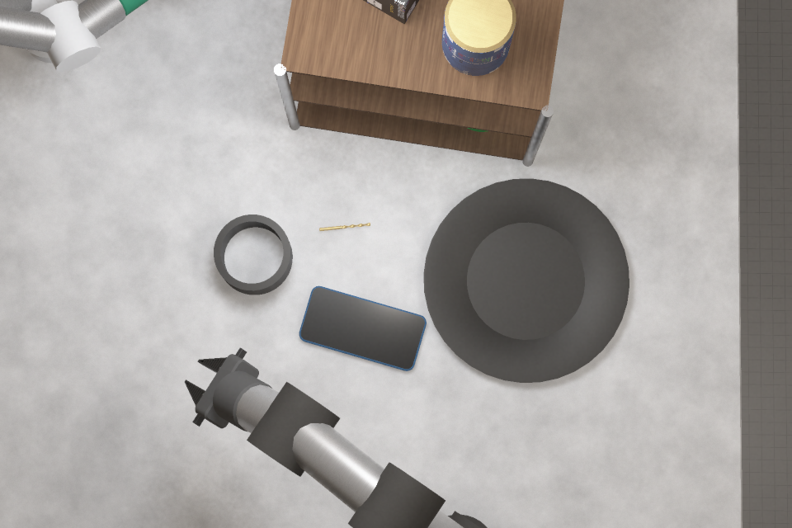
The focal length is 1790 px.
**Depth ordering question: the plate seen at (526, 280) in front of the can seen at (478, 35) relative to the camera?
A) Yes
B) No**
B)

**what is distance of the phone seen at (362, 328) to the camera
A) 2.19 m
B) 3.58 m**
A)

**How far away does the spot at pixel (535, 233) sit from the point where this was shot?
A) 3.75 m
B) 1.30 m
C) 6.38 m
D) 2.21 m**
D)

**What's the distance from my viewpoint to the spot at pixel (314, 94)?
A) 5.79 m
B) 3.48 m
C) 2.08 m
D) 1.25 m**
C)

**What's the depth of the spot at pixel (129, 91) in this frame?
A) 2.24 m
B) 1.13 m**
A)

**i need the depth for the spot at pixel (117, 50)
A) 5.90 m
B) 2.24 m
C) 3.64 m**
B)

